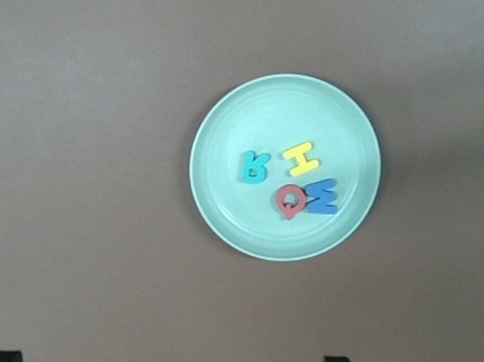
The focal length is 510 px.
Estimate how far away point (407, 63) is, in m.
0.53
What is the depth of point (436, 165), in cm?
55.1
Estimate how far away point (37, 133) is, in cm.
56.6
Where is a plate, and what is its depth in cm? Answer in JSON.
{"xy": [284, 157], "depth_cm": 55.0}
